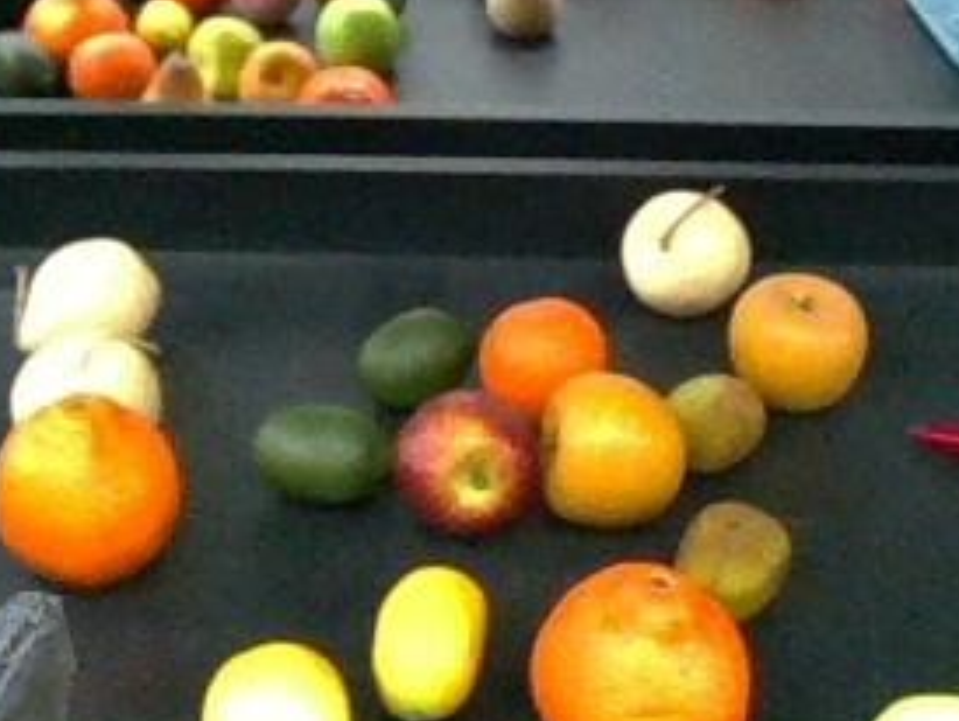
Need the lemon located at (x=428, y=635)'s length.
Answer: 2.8 inches.
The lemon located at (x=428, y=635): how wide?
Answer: 2.0 inches.
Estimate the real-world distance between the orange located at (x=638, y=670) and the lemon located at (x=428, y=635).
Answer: 4.2 inches.
